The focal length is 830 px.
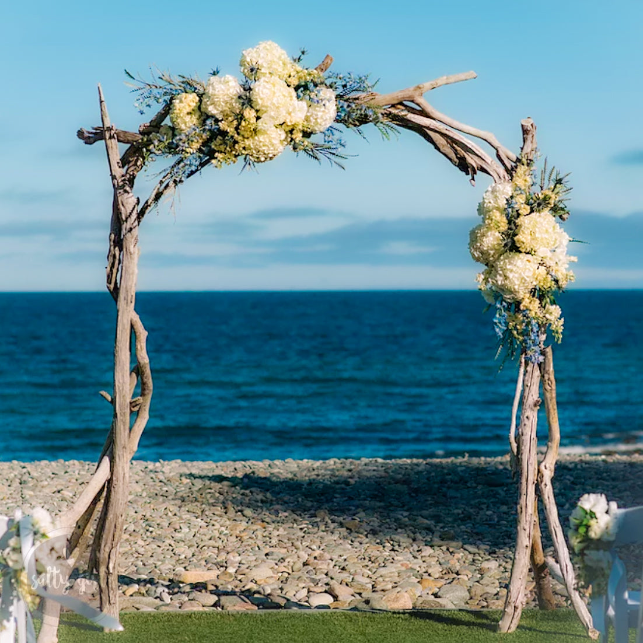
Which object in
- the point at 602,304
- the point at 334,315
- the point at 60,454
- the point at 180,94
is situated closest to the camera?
the point at 180,94

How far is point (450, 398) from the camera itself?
23.8 m

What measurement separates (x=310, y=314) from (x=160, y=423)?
40.7m

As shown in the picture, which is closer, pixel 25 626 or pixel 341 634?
pixel 25 626

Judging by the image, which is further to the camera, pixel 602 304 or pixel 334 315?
pixel 602 304

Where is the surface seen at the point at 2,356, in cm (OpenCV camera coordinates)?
(-1344, 148, 3503)

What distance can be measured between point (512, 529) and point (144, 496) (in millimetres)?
3658

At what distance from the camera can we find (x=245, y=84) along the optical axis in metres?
4.14

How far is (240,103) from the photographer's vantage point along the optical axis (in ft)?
13.4

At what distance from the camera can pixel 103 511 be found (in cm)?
431

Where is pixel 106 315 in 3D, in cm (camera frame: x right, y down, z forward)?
(-1507, -39, 5838)

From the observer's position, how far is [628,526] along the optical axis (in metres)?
3.24

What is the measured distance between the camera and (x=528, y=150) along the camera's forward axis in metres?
4.37

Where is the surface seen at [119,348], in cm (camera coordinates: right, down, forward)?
(-103, 14, 425)

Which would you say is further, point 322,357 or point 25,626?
point 322,357

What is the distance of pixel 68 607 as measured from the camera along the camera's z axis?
308 cm

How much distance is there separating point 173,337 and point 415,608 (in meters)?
37.3

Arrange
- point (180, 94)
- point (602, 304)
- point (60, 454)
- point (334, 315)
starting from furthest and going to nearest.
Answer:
point (602, 304), point (334, 315), point (60, 454), point (180, 94)

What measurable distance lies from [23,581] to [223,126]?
7.41 feet

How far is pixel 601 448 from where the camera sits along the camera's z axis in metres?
15.7

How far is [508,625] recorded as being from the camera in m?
4.38

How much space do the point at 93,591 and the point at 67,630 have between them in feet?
3.38

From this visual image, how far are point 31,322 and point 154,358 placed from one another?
22.4m
